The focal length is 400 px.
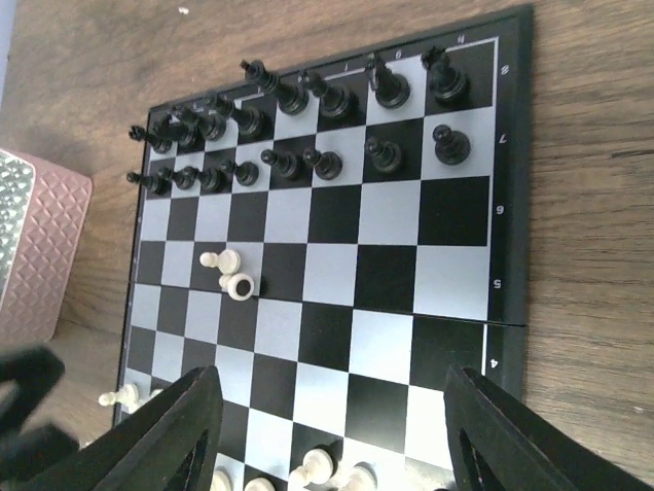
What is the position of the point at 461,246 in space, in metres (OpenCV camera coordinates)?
(0.060, 0.000, 0.180)

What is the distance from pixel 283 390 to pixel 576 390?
0.461ft

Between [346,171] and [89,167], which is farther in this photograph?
[89,167]

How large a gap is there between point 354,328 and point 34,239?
12.76 inches

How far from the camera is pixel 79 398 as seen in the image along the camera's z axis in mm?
359

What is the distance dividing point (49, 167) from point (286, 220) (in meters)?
0.272

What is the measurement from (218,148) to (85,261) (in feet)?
0.677

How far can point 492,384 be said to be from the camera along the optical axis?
0.080 meters

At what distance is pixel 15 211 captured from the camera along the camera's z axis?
47.5 centimetres

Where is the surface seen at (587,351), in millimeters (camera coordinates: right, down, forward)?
(107, 44, 164)

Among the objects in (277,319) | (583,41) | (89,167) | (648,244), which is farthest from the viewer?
(89,167)

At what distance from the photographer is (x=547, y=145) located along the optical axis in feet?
0.592

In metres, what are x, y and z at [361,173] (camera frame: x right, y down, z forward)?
(0.018, -0.038, 0.211)

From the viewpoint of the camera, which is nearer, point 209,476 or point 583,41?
point 209,476

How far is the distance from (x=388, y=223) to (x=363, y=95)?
0.073m

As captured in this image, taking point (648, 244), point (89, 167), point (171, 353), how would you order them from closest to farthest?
point (648, 244) < point (171, 353) < point (89, 167)

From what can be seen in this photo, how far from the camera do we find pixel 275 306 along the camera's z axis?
9.08 inches

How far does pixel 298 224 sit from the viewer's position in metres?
0.229

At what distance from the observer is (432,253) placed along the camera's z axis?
18.6cm

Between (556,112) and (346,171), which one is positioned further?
(346,171)

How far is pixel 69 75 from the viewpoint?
17.65 inches

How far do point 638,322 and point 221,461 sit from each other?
226 millimetres

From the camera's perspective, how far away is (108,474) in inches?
2.06
